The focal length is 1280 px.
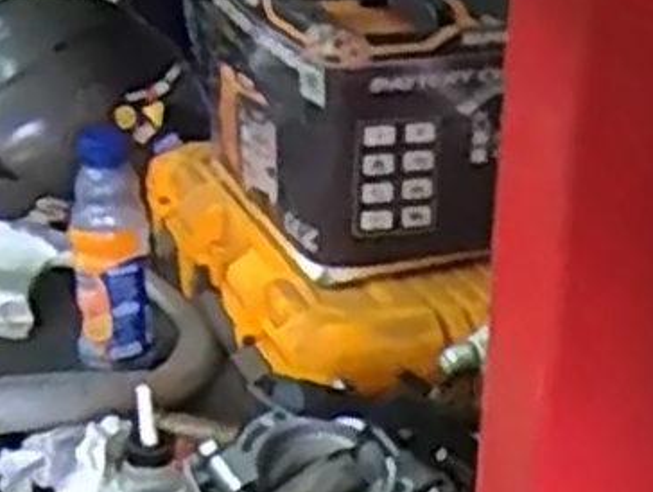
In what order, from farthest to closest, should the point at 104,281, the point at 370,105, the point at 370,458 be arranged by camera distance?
the point at 104,281 → the point at 370,105 → the point at 370,458

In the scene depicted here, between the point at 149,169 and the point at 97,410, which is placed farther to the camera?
the point at 149,169

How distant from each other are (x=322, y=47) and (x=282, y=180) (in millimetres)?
165

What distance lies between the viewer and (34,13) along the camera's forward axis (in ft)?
4.58

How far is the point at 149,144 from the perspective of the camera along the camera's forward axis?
130.1 cm

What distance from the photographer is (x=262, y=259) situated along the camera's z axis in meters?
1.08

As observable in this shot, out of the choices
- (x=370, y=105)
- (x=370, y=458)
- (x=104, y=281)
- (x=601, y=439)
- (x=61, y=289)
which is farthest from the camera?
(x=61, y=289)

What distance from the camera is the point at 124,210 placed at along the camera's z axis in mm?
1123

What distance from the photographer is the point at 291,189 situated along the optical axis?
3.594 feet

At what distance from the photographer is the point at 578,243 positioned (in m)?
0.42

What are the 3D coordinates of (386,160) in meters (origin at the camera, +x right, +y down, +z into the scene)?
(0.047, -0.067, 0.998)

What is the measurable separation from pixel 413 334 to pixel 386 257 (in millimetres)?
102

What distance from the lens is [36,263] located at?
1258 mm

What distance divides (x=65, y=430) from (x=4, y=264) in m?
0.35

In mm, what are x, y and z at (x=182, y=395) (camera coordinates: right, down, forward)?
(-121, 126, 1082)

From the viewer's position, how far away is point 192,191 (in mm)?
1211

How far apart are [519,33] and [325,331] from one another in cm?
56.8

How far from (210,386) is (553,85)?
770mm

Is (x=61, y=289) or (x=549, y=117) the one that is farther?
(x=61, y=289)

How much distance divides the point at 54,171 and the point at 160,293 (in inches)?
8.28

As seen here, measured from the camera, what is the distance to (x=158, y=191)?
50.80 inches

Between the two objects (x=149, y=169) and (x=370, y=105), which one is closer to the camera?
(x=370, y=105)

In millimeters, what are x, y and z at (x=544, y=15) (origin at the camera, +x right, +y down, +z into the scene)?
(66, -70, 382)
